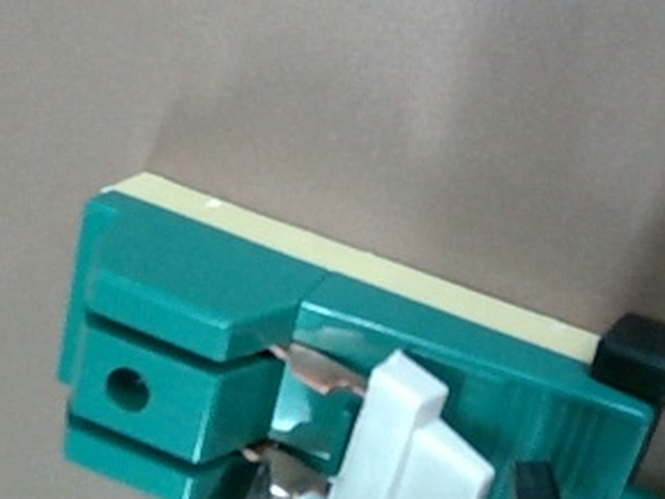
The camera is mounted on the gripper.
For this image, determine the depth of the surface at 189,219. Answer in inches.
7.3 in.
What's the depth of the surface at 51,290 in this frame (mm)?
223 mm.
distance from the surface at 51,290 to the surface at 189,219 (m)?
0.055 m.
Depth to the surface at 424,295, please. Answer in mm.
179 mm.
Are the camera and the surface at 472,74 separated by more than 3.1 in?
Yes.
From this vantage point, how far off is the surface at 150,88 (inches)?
7.8 in.
